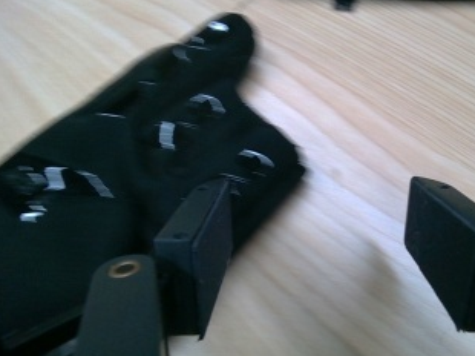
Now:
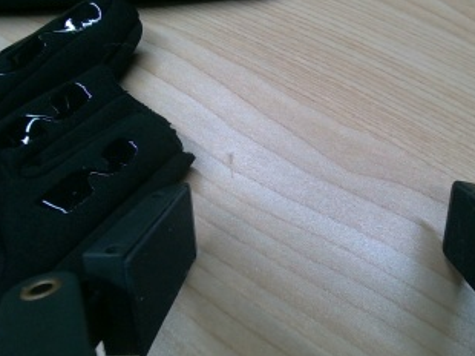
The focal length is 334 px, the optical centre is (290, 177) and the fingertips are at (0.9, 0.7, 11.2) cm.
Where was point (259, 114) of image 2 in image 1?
[361, 135]
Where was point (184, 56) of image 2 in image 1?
[291, 73]
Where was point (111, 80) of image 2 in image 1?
[233, 93]
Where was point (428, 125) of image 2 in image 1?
out of view
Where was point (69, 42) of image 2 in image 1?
[201, 56]
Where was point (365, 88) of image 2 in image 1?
[457, 119]
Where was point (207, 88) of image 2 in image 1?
[314, 106]
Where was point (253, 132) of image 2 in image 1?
[356, 152]
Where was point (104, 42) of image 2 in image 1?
[229, 57]
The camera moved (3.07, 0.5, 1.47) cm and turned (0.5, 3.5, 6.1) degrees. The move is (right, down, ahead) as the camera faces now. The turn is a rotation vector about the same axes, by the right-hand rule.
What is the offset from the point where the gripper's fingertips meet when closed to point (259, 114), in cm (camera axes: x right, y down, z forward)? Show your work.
Same point in image 1: (361, 135)
Lens distortion: small
Without the rotation = (361, 135) rotated by (-0.5, -3.5, -6.1) degrees = (335, 132)
Parallax in x = 335 - 259 = 76 px
Pixels from centre = 335 - 290 = 45 px
Depth = (focal length * move right - pixels from centre * move ahead) / parallax = (334 * 3.07 - 45 * 1.47) / 76 = (1025.38 - 66.15) / 76 = 959.23 / 76 = 12.6 cm
Right of the camera = (x - centre x) * depth / focal length = (259 - 290) * 12.6 / 334 = -1.2 cm
Down from the camera = (y - centre y) * depth / focal length = (114 - 177) * 12.6 / 334 = -2.4 cm
From the fingertips = (right, down, depth) - fingertips = (-1.2, -2.4, 12.6) - (0.9, 0.7, 11.2) = (-2.1, -3.1, 1.4) cm
Would the fingertips close on that exact spot? no
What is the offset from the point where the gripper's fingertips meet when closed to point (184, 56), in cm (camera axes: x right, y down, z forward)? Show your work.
Same point in image 1: (291, 73)
Lens distortion: small
Without the rotation = (291, 73) rotated by (-0.5, -3.5, -6.1) degrees = (260, 77)
Parallax in x = 260 - 184 = 76 px
Pixels from centre = 260 - 290 = -30 px
Depth = (focal length * move right - pixels from centre * move ahead) / parallax = (334 * 3.07 - (-30) * 1.47) / 76 = (1025.38 - (-44.1)) / 76 = 1069.48 / 76 = 14.1 cm
Right of the camera = (x - centre x) * depth / focal length = (184 - 290) * 14.1 / 334 = -4.5 cm
Down from the camera = (y - centre y) * depth / focal length = (56 - 177) * 14.1 / 334 = -5.1 cm
From the fingertips = (right, down, depth) - fingertips = (-4.5, -5.1, 14.1) - (0.9, 0.7, 11.2) = (-5.4, -5.8, 2.9) cm
Would the fingertips close on that exact spot? no
